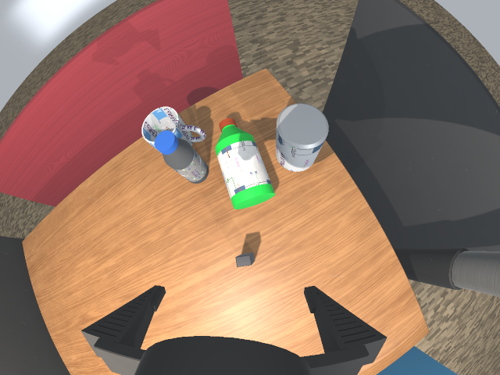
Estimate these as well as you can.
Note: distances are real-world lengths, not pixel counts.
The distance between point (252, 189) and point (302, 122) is 118mm.
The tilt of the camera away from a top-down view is 14°.
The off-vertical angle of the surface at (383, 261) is 90°.
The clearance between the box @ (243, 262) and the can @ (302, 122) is 154mm.
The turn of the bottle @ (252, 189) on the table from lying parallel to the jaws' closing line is 72°.
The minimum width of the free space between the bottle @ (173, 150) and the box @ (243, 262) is 147mm.
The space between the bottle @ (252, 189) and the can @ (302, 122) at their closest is 28mm.
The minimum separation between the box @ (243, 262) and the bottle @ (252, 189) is 74mm.
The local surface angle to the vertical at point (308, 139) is 90°.
